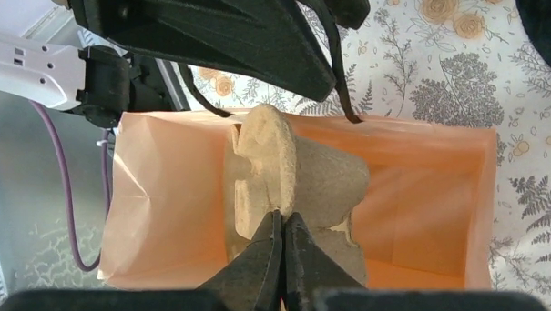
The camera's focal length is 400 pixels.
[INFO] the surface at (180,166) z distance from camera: 25.7 cm
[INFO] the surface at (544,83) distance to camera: 38.5 cm
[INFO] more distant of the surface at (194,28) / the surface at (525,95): the surface at (525,95)
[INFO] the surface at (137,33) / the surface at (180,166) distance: 13.0 cm
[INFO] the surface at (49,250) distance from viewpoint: 65.9 cm
